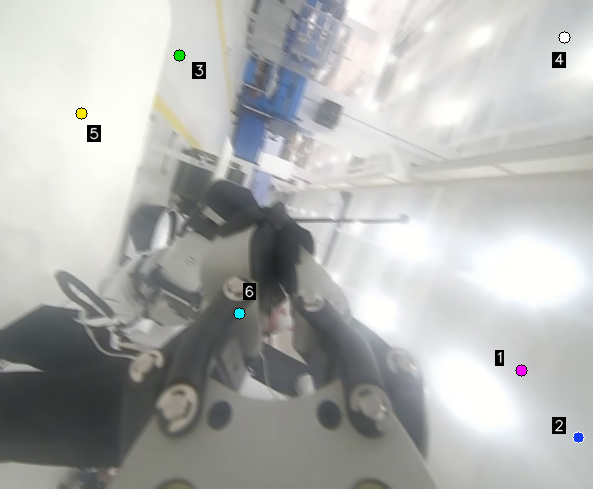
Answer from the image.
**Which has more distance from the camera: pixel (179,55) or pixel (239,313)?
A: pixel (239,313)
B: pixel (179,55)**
B

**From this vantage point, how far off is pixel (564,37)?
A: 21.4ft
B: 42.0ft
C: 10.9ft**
C

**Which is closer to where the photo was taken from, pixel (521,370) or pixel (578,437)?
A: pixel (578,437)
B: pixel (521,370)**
A

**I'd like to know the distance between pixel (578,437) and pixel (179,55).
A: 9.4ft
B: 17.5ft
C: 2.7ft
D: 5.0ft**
B

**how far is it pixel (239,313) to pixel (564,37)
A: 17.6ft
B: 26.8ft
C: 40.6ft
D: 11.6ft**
A

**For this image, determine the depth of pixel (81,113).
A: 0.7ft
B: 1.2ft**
B

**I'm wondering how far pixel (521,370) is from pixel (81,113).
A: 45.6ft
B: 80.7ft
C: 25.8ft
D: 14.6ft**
D

